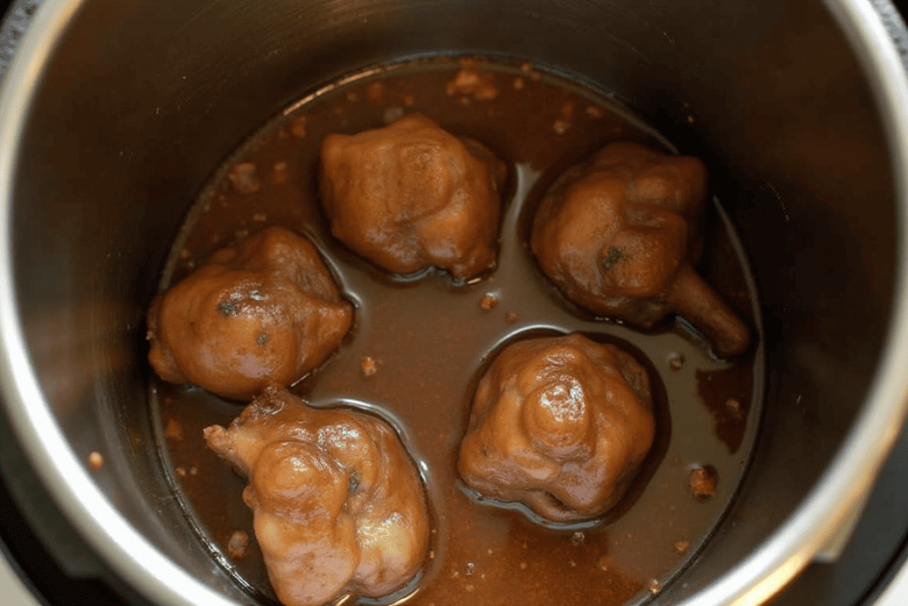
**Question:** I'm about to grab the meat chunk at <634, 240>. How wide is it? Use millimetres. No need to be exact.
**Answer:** 64 mm

